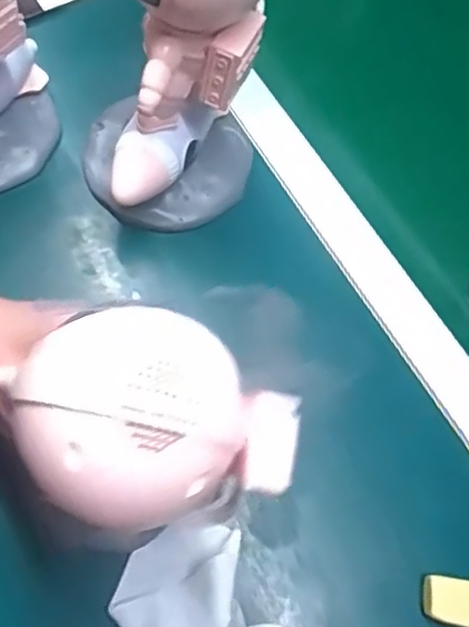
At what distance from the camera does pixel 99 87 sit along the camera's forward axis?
488mm

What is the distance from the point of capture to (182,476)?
212 mm

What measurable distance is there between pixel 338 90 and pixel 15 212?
568 mm

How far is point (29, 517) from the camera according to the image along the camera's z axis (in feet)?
1.265

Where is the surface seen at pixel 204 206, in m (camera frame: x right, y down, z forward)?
(-0.026, -0.085, 0.478)

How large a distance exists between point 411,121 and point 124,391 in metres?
0.751

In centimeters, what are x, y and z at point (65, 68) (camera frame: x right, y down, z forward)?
(-14.2, -20.4, 48.9)

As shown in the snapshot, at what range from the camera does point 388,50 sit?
31.98 inches

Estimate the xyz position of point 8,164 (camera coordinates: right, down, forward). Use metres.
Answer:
(-0.179, -0.118, 0.462)

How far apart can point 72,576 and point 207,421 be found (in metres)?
0.231

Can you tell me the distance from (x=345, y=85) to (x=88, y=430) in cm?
78.0

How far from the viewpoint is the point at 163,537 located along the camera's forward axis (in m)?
0.401

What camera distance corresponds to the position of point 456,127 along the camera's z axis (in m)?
0.816

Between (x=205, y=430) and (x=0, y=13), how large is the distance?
298 mm

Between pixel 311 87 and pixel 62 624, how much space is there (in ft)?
2.525

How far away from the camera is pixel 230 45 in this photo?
1.149ft

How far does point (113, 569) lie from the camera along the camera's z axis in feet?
1.271

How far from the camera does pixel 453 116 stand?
2.663ft

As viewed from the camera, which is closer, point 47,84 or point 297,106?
point 47,84
